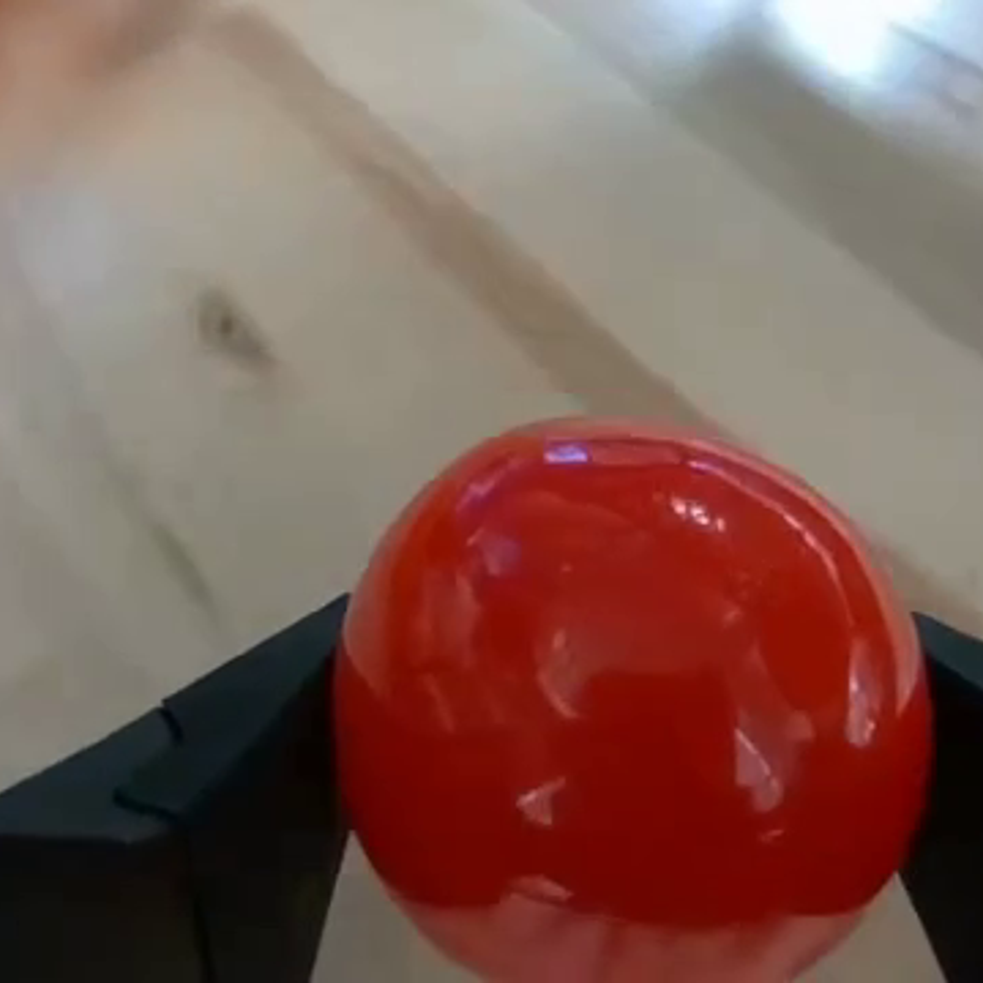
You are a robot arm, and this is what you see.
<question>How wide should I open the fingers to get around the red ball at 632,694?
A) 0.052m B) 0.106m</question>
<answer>A</answer>
